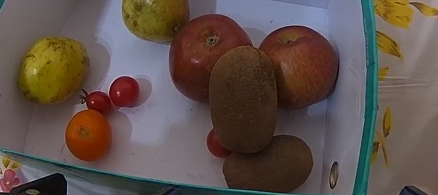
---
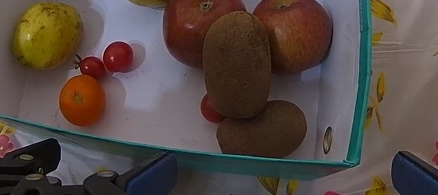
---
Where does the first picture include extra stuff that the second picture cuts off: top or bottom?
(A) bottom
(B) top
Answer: B
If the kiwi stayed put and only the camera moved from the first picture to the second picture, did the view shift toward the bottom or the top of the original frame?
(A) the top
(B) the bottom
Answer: B
